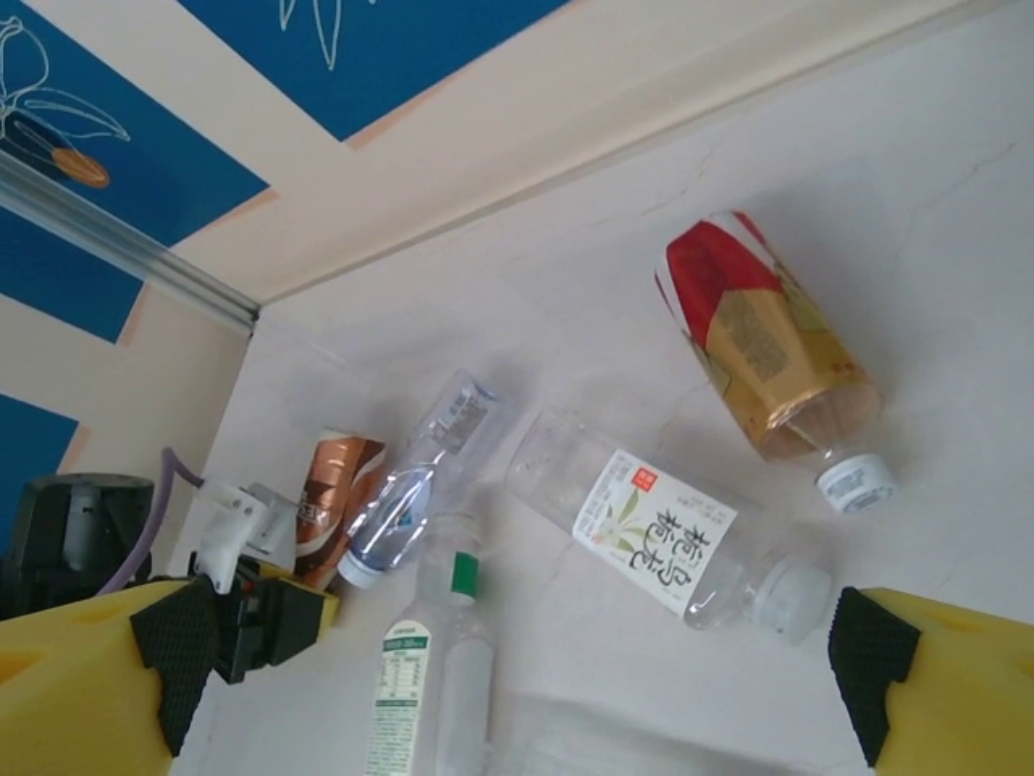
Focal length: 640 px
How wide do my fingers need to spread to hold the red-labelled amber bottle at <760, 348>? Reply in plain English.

The physical width of the red-labelled amber bottle at <760, 348> comes out to 6.2 cm.

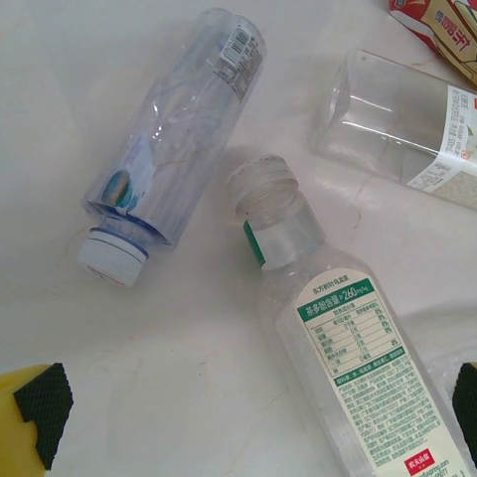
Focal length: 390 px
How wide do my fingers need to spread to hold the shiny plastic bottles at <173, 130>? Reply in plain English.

The physical width of the shiny plastic bottles at <173, 130> comes out to 5.3 cm.

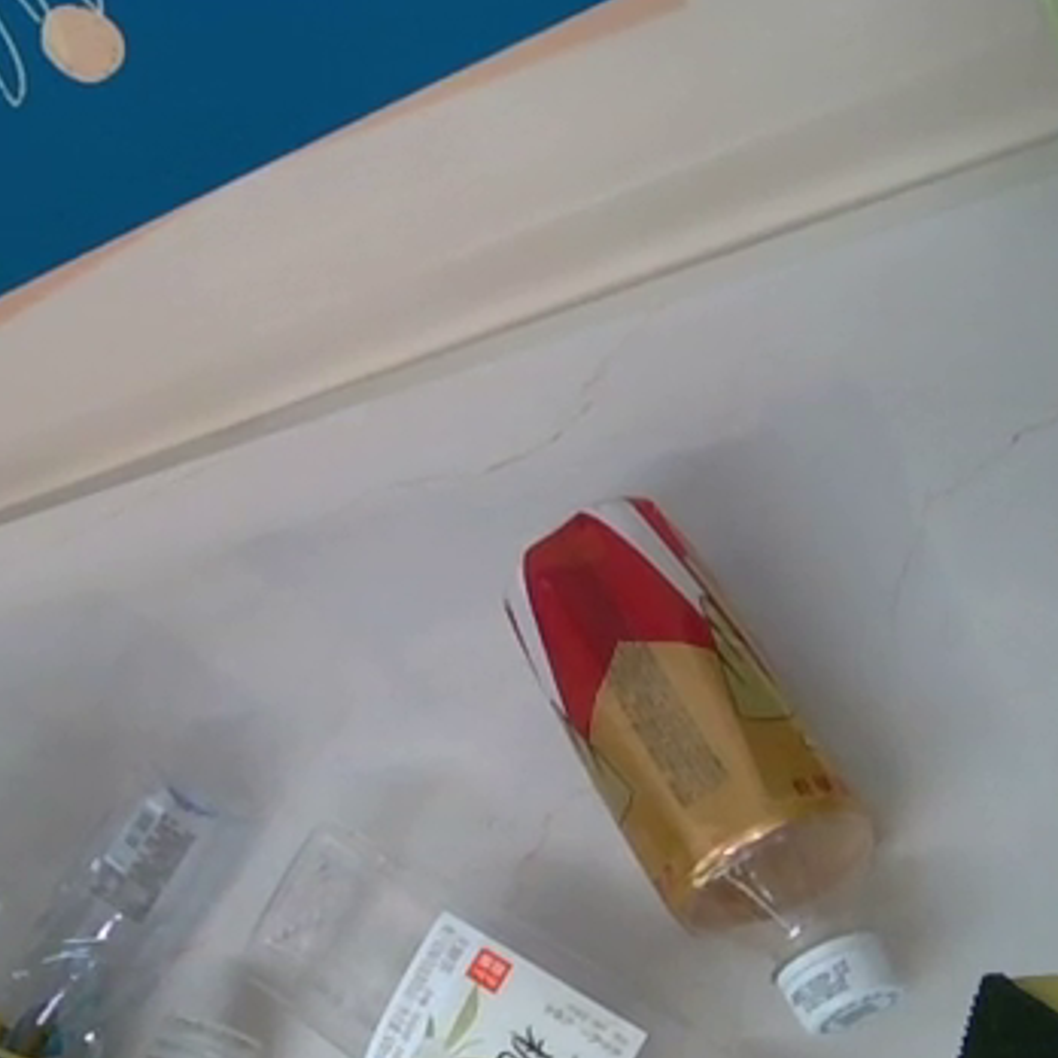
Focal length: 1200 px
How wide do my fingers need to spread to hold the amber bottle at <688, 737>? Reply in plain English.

The physical width of the amber bottle at <688, 737> comes out to 6.2 cm.

